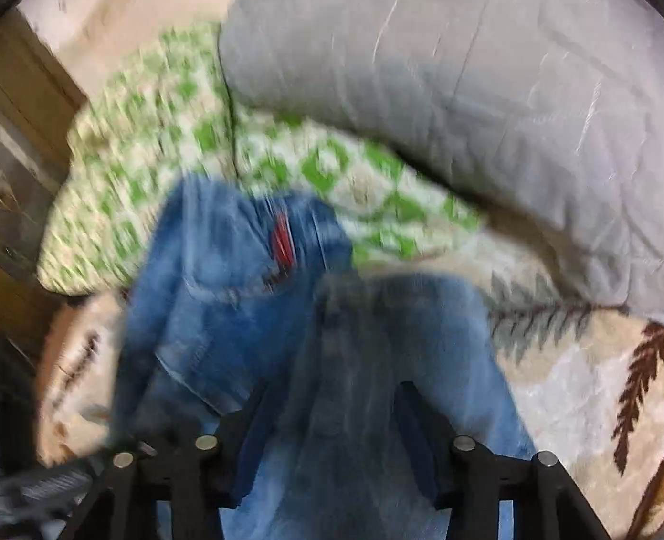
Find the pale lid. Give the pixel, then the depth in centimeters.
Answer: No pale lid in view
